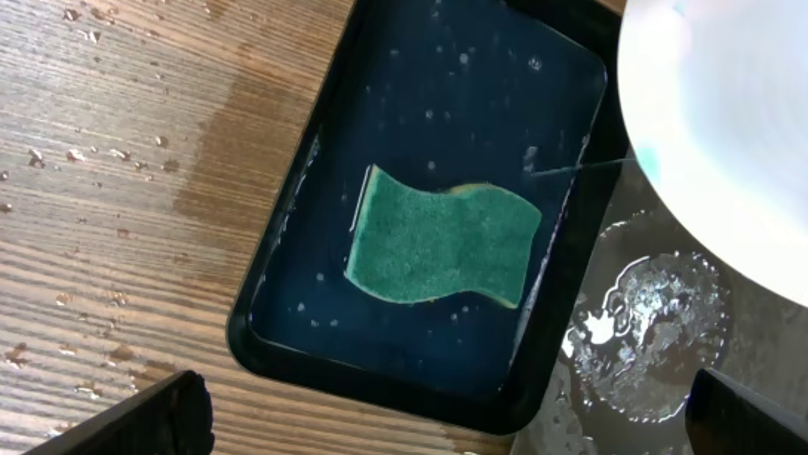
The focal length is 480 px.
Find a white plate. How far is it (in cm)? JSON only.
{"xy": [771, 42], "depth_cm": 17.5}
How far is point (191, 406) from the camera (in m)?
0.09
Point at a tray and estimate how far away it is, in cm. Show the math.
Location: (469, 98)
Edges: (303, 137), (595, 236)
Size in the image = √((595 - 303)² + (236 - 137)²) = 308 px
Real size ≈ 19.0 cm
Depth = focal length · real size / size in the image = 480 · 19.0 / 308 = 29.6 cm
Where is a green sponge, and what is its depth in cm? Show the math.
Location: (442, 242)
Edges: (357, 230), (528, 257)
Size in the image = √((528 - 357)² + (257 - 230)²) = 173 px
Real size ≈ 10.6 cm
Depth = focal length · real size / size in the image = 480 · 10.6 / 173 = 29.4 cm
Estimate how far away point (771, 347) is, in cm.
40.5
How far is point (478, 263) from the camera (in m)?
0.29
